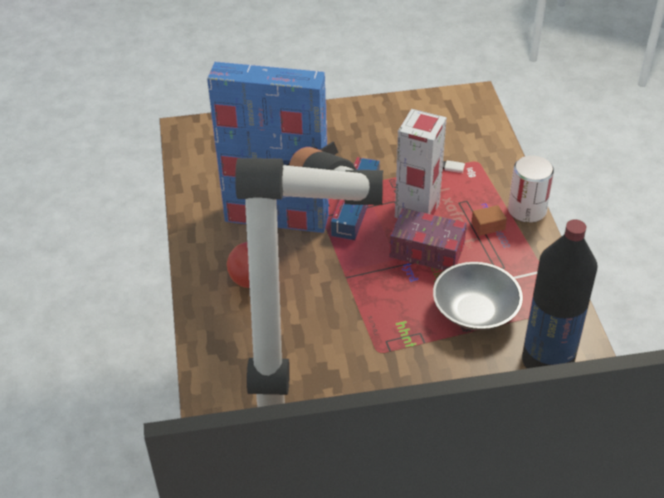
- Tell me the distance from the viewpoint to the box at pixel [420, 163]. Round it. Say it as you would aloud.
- one hundred eighty-five centimetres
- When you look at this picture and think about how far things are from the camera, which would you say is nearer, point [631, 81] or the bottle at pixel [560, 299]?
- the bottle at pixel [560, 299]
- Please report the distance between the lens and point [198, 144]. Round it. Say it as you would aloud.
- two hundred fourteen centimetres
